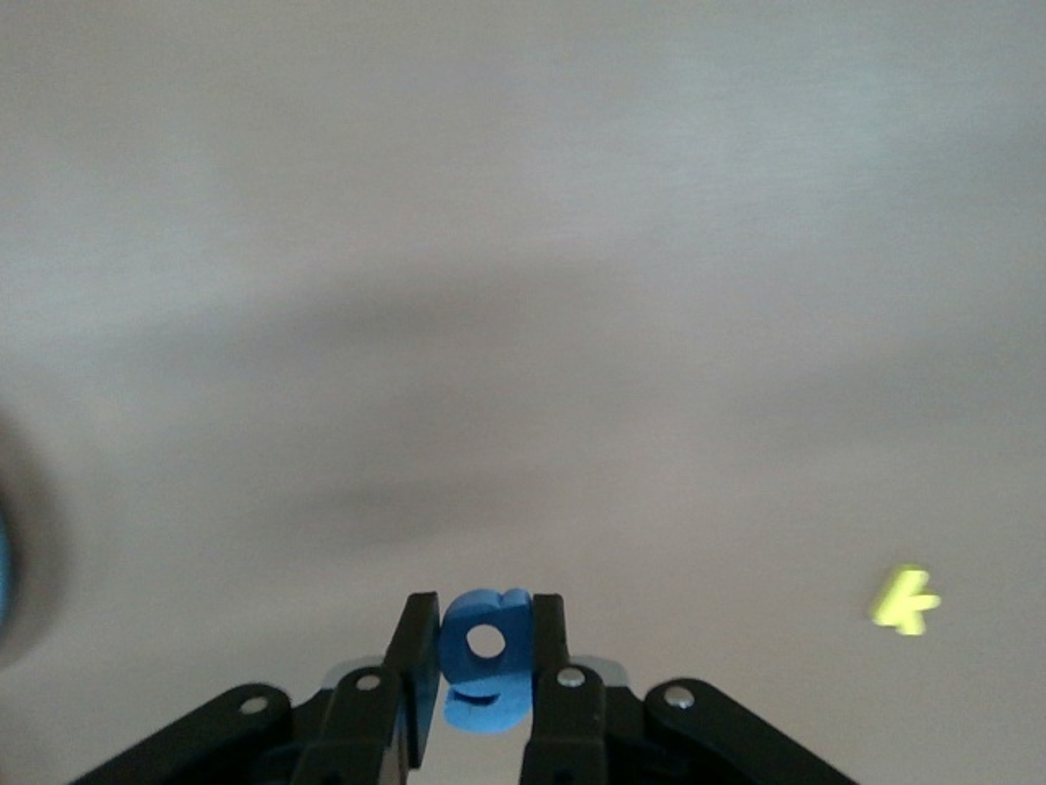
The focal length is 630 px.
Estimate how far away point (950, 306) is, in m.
0.285
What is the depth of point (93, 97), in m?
0.272
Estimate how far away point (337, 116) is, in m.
0.271
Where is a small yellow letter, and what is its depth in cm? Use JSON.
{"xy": [902, 601], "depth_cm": 31.7}
